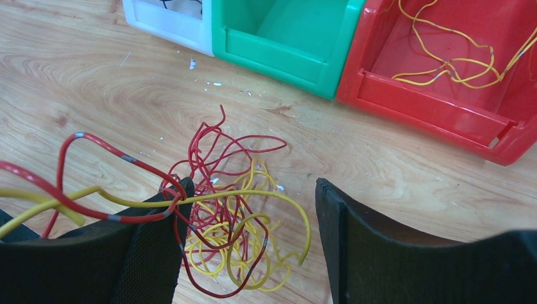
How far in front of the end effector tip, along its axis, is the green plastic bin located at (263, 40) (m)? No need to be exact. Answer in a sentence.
Ignoring sideways offset, the green plastic bin located at (263, 40) is ahead of the fingertips along the gripper's axis by 0.13 meters.
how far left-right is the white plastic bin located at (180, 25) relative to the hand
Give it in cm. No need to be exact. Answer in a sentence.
The TCP must translate sideways to align with the white plastic bin located at (180, 25), by 8 centimeters left.
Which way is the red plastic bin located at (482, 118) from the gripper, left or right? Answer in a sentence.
In the photo, the red plastic bin located at (482, 118) is found to the right of the gripper.
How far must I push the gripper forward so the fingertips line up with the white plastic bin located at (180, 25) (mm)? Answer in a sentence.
The forward offset of the white plastic bin located at (180, 25) from the gripper's fingertips along the gripper's pointing direction is 175 millimeters.
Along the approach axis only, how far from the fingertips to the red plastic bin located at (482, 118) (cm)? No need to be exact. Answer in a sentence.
Depth-wise, along the approach, the red plastic bin located at (482, 118) lies in front of the fingers by 4 centimeters.
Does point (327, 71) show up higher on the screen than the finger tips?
Yes.
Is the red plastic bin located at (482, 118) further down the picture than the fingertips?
No.
